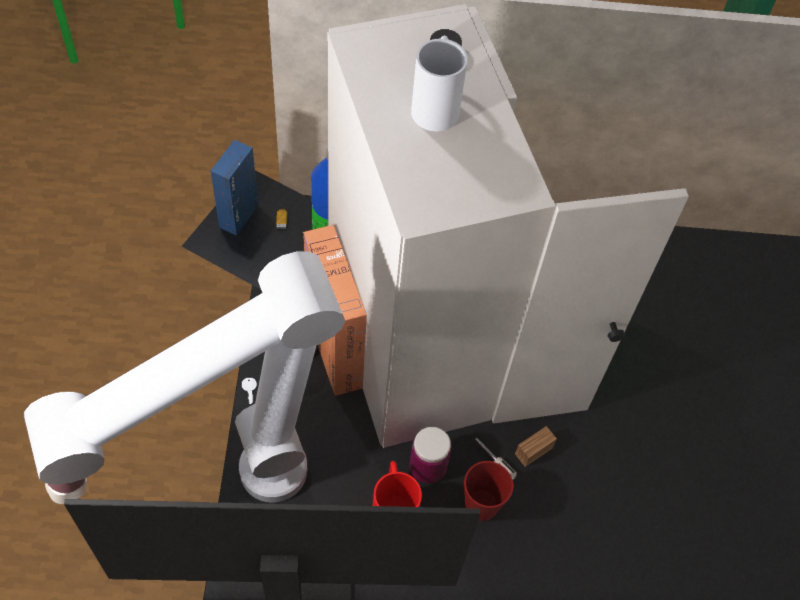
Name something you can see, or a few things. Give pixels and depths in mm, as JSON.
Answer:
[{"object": "block", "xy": [535, 446], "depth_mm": 1998}, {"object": "jar", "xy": [430, 455], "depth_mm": 1907}]

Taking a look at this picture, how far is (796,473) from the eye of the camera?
6.714 ft

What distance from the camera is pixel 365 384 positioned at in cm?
204.1

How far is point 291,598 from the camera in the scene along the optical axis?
174.2cm

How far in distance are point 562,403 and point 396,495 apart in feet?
1.155

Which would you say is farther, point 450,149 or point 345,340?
point 345,340

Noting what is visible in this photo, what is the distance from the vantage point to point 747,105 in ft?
7.625

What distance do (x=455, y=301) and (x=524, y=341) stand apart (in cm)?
21.6

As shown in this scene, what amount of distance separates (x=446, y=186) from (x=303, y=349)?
31.1 centimetres

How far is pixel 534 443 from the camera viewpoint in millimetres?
2001

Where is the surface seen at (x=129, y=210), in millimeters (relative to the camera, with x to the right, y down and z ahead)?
(-833, -276, 3386)

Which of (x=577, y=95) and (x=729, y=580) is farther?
(x=577, y=95)

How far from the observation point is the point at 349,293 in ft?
6.114

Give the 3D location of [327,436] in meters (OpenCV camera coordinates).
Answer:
(-0.134, 0.253, 2.034)

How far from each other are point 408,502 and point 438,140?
0.741 meters

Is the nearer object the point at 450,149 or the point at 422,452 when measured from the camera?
the point at 450,149

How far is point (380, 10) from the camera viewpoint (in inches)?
84.92

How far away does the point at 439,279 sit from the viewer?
155.0cm
